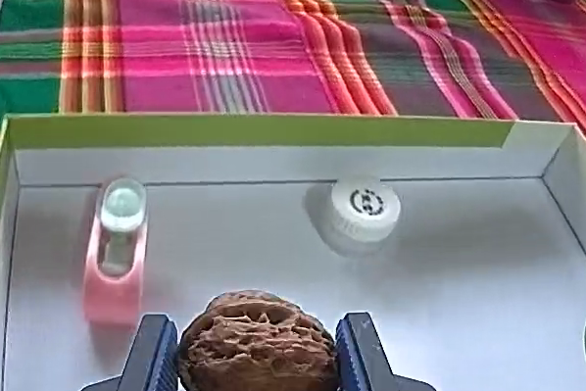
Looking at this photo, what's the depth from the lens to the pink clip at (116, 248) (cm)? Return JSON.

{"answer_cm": 18.5}

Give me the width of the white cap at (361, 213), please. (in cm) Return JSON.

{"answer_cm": 2.5}

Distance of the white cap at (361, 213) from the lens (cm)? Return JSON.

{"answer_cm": 21.1}

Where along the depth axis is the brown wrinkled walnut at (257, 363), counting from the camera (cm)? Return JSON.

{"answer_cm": 10.7}

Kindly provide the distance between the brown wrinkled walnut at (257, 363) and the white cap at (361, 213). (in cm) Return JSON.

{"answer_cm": 11.2}

